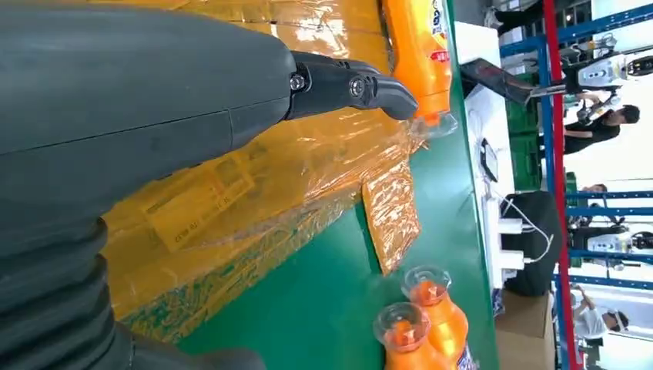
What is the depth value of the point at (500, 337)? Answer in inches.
I'd say 33.3 in.
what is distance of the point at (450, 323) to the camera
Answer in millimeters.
It's 431 mm away.
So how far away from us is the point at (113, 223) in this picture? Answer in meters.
0.176 m.
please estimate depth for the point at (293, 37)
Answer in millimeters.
Depth: 294 mm.
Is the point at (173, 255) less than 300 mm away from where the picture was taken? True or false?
True
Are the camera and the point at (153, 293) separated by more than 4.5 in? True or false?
True
